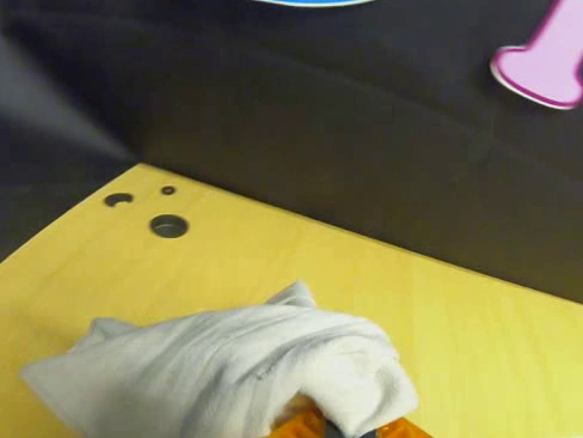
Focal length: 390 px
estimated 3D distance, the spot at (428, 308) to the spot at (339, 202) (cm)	21
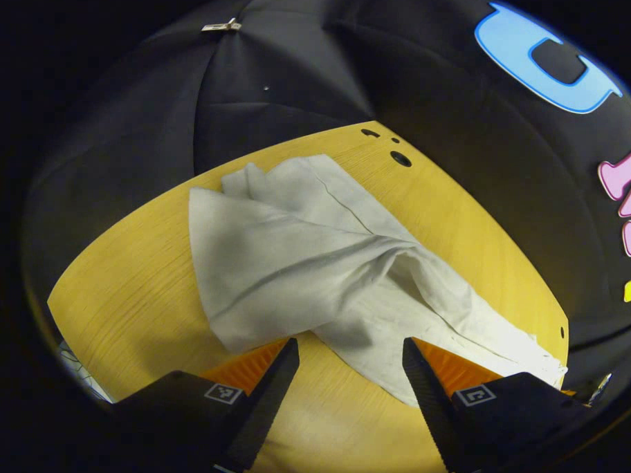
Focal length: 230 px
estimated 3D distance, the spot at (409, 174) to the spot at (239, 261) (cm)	38
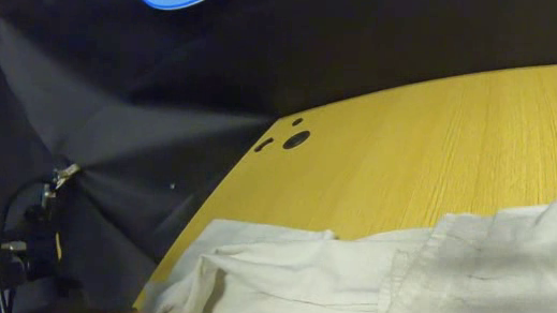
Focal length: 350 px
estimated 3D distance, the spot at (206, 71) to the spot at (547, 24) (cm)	60
